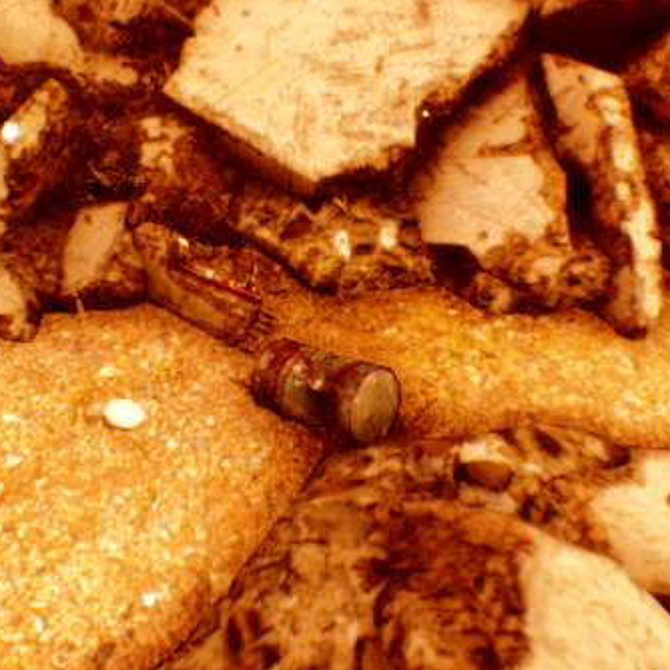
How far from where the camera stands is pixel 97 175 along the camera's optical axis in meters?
5.39

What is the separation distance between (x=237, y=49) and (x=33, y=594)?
182 inches

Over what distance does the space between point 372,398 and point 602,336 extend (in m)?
1.96

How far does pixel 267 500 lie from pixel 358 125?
3.02 m

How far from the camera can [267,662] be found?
10.3 feet

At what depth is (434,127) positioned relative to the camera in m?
5.62

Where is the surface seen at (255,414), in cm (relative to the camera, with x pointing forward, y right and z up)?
(478, -59, -56)

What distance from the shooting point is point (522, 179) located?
520cm

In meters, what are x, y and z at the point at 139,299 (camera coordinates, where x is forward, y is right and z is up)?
(5.19, -1.59, 0.30)

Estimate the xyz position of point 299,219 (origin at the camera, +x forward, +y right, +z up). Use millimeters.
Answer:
(5202, -291, 963)

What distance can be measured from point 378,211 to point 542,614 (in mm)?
3424

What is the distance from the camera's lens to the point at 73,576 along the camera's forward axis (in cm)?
384

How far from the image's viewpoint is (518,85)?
18.4 feet

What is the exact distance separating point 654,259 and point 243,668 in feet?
13.1

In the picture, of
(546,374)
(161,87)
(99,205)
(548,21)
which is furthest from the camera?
(161,87)

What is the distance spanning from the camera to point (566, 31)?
5776 millimetres

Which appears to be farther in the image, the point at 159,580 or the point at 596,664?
the point at 159,580

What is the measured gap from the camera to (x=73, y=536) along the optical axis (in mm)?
3990

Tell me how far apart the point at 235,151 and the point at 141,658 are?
3851 mm

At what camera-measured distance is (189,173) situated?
5.53 meters

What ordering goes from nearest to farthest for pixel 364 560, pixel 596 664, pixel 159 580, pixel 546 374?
pixel 596 664, pixel 364 560, pixel 159 580, pixel 546 374

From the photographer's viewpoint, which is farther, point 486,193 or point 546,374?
point 486,193

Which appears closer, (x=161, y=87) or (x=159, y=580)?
(x=159, y=580)
